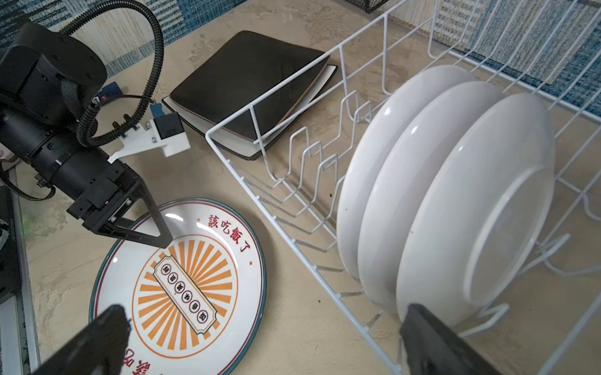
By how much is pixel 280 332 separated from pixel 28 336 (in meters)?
0.306

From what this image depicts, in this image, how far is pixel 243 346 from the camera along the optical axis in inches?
11.30

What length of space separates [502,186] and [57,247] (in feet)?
1.662

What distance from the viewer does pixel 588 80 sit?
422 millimetres

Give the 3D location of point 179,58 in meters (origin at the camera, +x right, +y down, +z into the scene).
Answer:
(-0.259, -0.259, 0.563)

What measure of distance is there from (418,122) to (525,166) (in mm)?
77

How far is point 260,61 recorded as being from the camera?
46.1 cm

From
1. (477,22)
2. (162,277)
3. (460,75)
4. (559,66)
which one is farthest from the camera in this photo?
(477,22)

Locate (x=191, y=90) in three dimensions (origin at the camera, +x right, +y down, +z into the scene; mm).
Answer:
(-180, -149, 438)

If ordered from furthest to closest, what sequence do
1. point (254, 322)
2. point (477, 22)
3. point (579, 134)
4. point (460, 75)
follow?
point (477, 22) → point (579, 134) → point (254, 322) → point (460, 75)

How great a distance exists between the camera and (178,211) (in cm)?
36.3

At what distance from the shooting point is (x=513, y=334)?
30.4 centimetres

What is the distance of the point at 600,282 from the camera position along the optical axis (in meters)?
0.323

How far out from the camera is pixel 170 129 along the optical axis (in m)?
0.321

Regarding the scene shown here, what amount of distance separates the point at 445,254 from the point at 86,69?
12.92 inches

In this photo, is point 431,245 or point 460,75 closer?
point 431,245

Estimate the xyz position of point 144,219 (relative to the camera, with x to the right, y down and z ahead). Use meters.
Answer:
(-0.187, 0.036, 0.322)

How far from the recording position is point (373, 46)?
0.526 metres

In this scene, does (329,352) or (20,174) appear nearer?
(329,352)

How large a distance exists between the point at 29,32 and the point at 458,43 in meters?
0.600

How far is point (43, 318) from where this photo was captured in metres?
0.327

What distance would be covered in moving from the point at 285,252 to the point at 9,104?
1.026 ft

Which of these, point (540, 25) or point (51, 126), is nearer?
point (51, 126)
